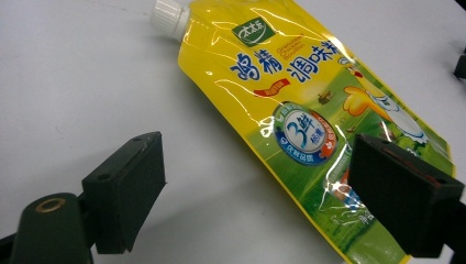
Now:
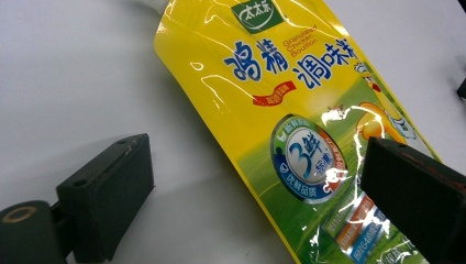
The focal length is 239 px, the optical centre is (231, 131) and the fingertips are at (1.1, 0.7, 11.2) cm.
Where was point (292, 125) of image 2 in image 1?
[287, 109]
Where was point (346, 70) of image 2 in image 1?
[331, 64]
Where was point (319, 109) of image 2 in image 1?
[310, 96]
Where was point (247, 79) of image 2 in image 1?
[249, 79]
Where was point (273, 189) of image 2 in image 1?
[276, 156]
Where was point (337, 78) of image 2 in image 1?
[324, 71]
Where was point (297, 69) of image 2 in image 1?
[290, 69]
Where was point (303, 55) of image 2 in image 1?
[294, 57]
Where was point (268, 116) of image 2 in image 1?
[267, 103]
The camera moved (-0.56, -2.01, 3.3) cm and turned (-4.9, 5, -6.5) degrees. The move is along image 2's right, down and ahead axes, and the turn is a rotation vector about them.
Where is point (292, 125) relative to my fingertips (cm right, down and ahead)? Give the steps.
In image 1: (287, 109)
Lens distortion: small
With the camera's turn undone = (287, 109) rotated by (4.9, -5, 6.5) degrees = (269, 94)
Disparity in y = 94 - 125 = -31 px
Pixels from centre = 94 - 131 = -37 px
Depth = (focal length · move down - pixels from centre · move ahead) / disparity = (239 · (-2.01) - (-37) · 3.3) / (-31) = (-480.39 - (-122.1)) / (-31) = -358.29 / (-31) = 11.6 cm
Right of the camera = (x - centre x) · depth / focal length = (292 - 231) · 11.6 / 239 = 3.0 cm
Down from the camera = (y - centre y) · depth / focal length = (125 - 131) · 11.6 / 239 = -0.3 cm
From the fingertips = (right, down, depth) - fingertips = (3.0, -0.3, 11.6) - (1.1, 0.7, 11.2) = (1.9, -1.0, 0.4) cm
Would closing now pinch that exact spot? maybe
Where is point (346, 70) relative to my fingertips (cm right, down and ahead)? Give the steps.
In image 1: (331, 64)
Lens distortion: small
With the camera's turn undone = (331, 64) rotated by (4.9, -5, 6.5) degrees = (317, 55)
Disparity in x = 317 - 346 = -29 px
Pixels from centre = 317 - 231 = 86 px
Depth = (focal length · move right - pixels from centre · move ahead) / disparity = (239 · (-0.56) - 86 · 3.3) / (-29) = (-133.84 - 283.8) / (-29) = -417.64 / (-29) = 14.4 cm
Right of the camera = (x - centre x) · depth / focal length = (346 - 231) · 14.4 / 239 = 6.9 cm
Down from the camera = (y - centre y) · depth / focal length = (70 - 131) · 14.4 / 239 = -3.7 cm
From the fingertips = (right, down, depth) - fingertips = (6.9, -3.7, 14.4) - (1.1, 0.7, 11.2) = (5.8, -4.4, 3.2) cm
Would closing now pinch that exact spot? no
